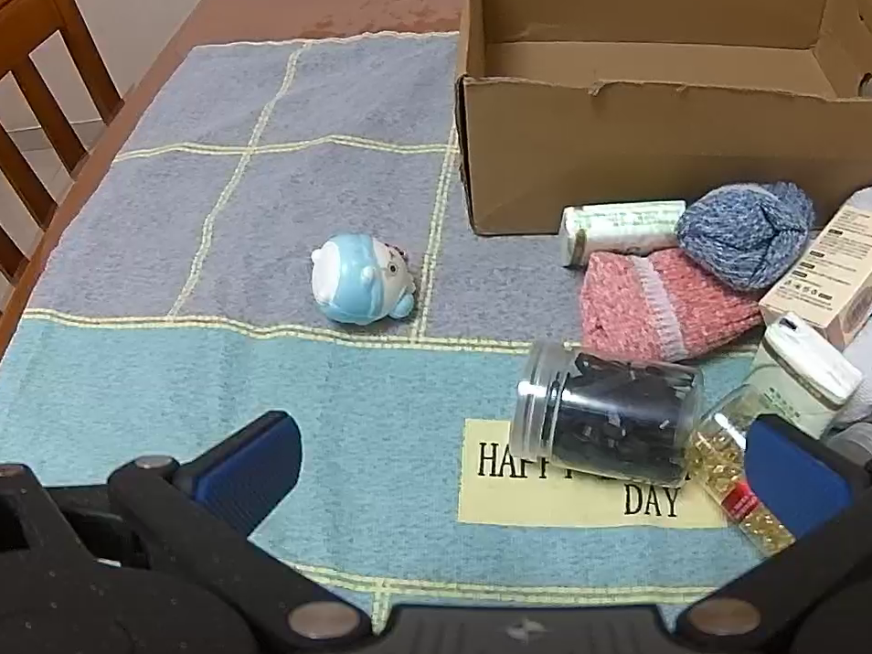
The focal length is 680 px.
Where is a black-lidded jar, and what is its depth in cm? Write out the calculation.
Location: (585, 412)
Edge pixels: (517, 398), (691, 429)
Size in pixels = √((691 − 517)² + (429 − 398)²) = 177 px
Real size ≈ 7.1 cm
Depth = focal length × real size ÷ size in pixels = 680 × 7.1 ÷ 177 = 27.3 cm
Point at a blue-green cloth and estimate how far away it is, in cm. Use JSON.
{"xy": [174, 321], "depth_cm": 34.4}
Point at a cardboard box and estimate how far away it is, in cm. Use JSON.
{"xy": [631, 61], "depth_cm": 50.5}
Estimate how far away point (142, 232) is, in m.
0.391
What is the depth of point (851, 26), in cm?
45.5
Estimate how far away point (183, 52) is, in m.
0.550
